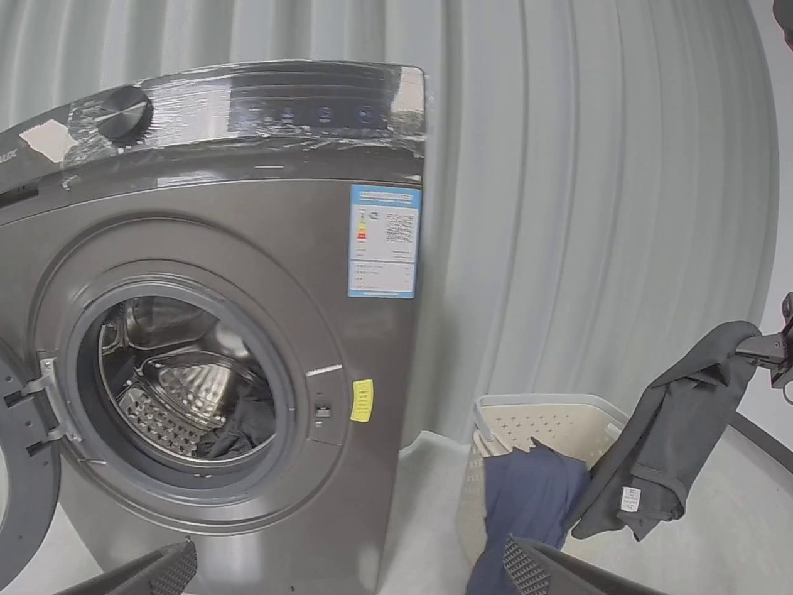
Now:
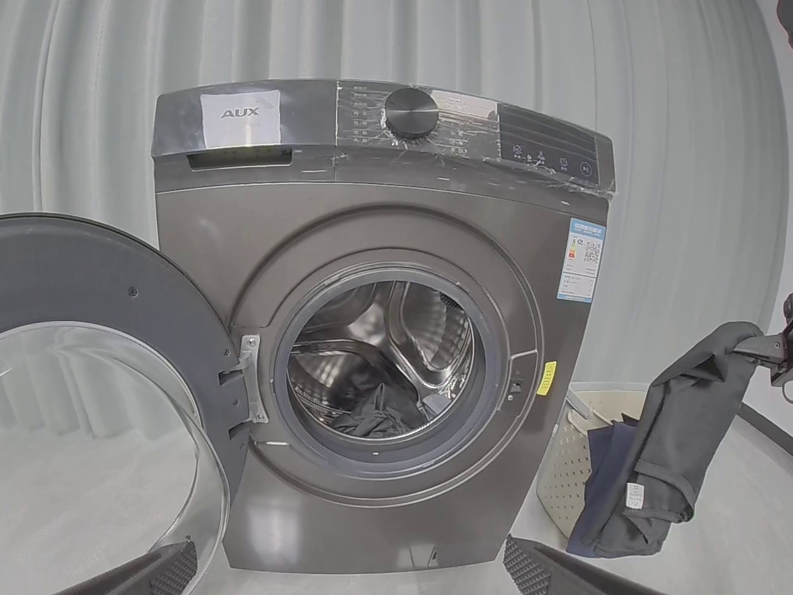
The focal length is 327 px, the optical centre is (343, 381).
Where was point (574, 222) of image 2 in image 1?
[359, 190]
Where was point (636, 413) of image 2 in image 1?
[586, 428]
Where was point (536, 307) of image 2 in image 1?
[321, 311]
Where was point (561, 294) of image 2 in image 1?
[355, 290]
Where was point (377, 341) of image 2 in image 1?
[242, 352]
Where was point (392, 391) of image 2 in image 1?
[249, 407]
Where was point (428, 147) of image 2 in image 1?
[142, 145]
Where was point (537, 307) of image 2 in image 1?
[322, 311]
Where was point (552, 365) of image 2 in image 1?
[366, 385]
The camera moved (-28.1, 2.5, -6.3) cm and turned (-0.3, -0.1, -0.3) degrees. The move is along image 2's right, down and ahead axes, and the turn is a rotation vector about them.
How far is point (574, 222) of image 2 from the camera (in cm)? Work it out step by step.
Match in image 1: (359, 190)
Lens distortion: too large to triangulate
Depth ≈ 34.2 cm
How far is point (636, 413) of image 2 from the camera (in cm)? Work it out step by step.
Match in image 1: (586, 428)
Lens distortion: too large to triangulate
Depth ≈ 78.3 cm
